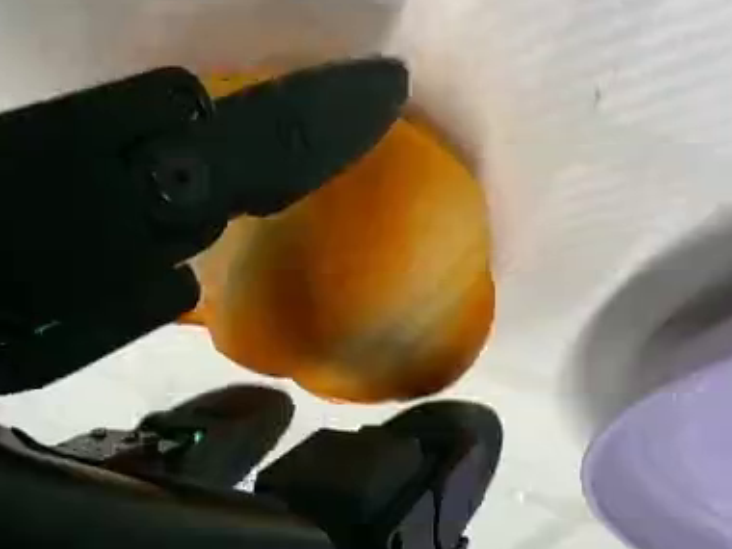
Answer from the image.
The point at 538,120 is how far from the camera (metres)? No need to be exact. It's about 0.15 metres away.
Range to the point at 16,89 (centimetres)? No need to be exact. Looks like 17 centimetres.
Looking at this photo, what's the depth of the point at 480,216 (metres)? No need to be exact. I'd say 0.15 metres.
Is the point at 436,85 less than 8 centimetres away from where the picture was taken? no
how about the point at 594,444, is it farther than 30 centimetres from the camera no
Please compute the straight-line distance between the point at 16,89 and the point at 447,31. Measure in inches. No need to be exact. Around 4 inches, point to point.
